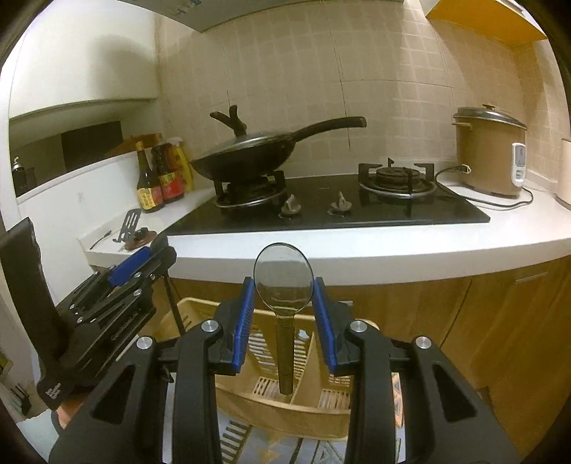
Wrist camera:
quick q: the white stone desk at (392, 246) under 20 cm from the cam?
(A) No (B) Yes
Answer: A
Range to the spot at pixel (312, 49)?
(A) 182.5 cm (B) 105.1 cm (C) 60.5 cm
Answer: C
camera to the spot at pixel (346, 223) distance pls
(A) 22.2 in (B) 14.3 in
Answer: B
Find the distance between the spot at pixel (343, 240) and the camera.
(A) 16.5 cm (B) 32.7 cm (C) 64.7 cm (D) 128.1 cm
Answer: B
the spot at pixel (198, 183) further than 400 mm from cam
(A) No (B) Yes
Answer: B
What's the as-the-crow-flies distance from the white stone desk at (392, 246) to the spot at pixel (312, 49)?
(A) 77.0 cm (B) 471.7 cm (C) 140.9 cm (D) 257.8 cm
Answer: A
